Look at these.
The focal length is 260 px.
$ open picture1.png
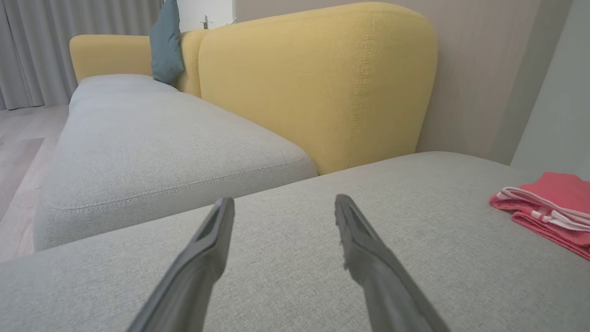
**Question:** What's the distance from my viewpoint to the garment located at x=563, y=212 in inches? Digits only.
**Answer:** 11.6

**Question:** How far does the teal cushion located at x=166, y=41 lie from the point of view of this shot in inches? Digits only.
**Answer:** 59.5

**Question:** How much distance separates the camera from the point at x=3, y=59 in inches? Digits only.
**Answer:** 90.4

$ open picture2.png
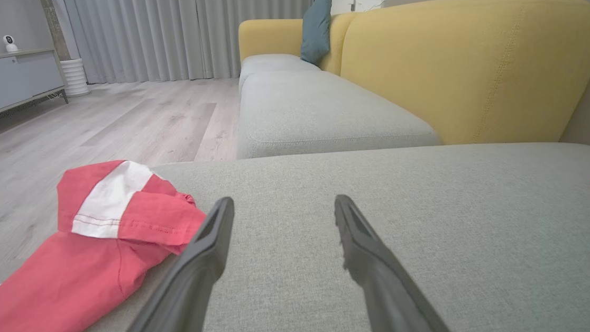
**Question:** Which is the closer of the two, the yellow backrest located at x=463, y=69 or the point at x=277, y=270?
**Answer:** point at x=277, y=270

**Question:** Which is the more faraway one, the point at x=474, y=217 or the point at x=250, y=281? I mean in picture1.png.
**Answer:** point at x=474, y=217

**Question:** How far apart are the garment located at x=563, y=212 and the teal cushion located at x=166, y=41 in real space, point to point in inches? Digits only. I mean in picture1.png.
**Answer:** 71.0

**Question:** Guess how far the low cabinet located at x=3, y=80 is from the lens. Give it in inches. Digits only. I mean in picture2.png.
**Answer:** 66.9

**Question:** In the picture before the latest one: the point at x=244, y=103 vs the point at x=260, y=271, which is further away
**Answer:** point at x=244, y=103

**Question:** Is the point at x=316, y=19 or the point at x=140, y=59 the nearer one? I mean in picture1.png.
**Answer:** point at x=316, y=19

